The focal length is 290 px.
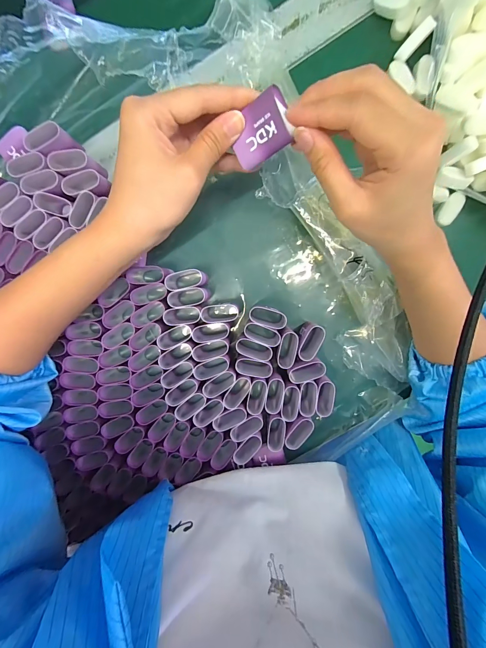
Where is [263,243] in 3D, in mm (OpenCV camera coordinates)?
(22, -84, 305)

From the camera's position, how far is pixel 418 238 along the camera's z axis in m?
0.204

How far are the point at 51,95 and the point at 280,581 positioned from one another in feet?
1.465

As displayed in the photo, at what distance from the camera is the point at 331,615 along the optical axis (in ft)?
0.572

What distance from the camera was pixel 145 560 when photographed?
180 mm

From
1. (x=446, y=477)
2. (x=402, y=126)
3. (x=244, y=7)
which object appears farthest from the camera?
(x=244, y=7)

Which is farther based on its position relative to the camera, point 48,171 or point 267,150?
point 48,171

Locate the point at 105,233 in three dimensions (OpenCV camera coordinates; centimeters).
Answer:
(-9.4, -6.2, 19.9)

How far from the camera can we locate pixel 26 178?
10.19 inches

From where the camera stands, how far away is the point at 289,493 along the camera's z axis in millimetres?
251

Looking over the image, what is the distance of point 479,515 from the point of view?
0.682ft

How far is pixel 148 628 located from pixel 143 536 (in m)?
0.051

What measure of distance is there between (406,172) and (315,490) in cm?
24.4

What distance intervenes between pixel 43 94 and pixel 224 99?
211mm

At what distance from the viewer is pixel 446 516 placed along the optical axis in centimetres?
13.0

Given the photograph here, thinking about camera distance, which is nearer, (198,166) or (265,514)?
(198,166)

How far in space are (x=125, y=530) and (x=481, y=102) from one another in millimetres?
447

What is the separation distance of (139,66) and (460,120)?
27.0cm

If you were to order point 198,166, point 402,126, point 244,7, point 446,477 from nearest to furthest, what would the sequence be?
1. point 446,477
2. point 402,126
3. point 198,166
4. point 244,7

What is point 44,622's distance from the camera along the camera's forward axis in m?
0.144

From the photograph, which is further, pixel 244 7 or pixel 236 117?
pixel 244 7

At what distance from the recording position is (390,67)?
0.271 m

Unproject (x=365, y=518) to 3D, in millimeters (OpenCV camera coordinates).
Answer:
(87, 139, 209)
